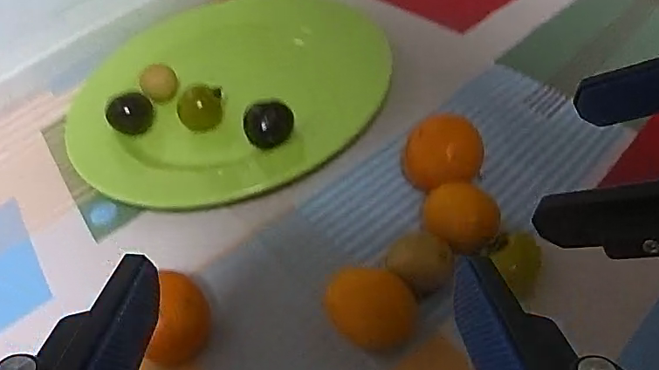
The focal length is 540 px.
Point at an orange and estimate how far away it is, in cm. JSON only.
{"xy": [445, 146], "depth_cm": 23.8}
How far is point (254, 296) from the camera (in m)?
0.230
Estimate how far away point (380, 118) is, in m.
0.305
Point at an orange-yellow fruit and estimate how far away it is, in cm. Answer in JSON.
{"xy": [460, 213], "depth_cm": 21.5}
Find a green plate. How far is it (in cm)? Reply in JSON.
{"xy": [314, 56], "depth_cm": 35.4}
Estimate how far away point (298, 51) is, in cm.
36.3
